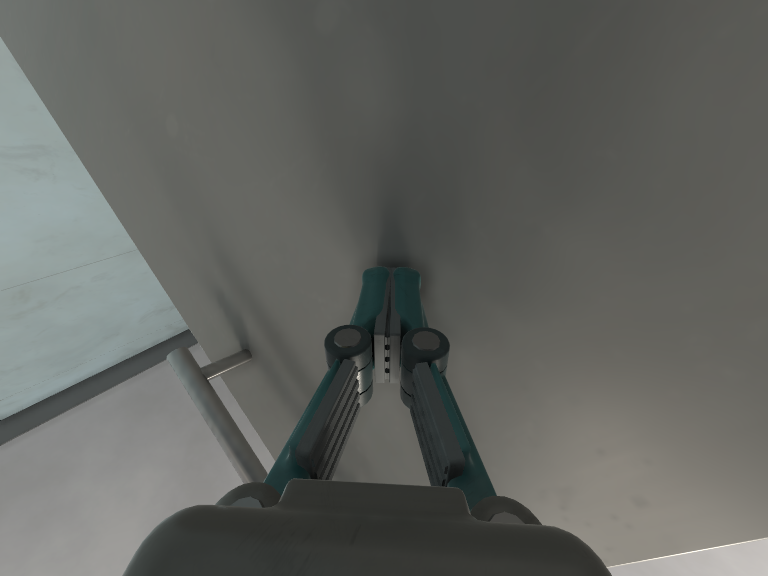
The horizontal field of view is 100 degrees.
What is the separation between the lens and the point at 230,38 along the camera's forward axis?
174mm

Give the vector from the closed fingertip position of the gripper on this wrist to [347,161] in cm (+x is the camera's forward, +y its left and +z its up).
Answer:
(1.8, 2.0, 6.8)

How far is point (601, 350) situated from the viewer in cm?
11.7

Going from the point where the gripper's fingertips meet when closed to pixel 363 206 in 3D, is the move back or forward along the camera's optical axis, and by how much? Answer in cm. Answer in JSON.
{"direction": "forward", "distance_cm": 1.8}

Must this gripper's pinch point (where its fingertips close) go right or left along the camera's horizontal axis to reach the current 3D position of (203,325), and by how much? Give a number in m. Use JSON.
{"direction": "left", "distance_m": 0.139}

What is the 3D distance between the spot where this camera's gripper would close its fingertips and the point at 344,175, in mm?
69

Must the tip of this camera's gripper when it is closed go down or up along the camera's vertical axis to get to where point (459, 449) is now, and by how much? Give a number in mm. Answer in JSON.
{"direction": "down", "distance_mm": 28}

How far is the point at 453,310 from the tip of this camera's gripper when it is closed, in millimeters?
29

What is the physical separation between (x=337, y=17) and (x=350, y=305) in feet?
0.429

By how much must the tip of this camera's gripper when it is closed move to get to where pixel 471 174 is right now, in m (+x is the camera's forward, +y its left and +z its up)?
(-0.009, -0.032, 0.053)

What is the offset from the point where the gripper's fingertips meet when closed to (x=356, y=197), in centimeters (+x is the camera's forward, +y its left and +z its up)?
(1.9, 1.6, 5.2)

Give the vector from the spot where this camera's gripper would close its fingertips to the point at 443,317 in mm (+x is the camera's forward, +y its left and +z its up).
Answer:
(9, -24, -5)

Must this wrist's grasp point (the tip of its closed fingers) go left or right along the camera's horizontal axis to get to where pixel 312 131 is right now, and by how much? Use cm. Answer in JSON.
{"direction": "left", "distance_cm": 3.8}

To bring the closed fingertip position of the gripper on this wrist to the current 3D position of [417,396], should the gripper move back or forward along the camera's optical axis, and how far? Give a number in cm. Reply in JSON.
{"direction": "back", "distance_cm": 4.3}

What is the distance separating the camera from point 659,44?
3.70 inches

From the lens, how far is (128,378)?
56.87 inches

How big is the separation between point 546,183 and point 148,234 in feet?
0.933

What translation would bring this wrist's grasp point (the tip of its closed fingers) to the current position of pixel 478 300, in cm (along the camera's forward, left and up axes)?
(0.0, -3.7, 0.3)

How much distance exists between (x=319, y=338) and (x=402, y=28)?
15.1 centimetres

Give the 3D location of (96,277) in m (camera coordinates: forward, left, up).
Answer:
(0.987, 0.877, 0.032)
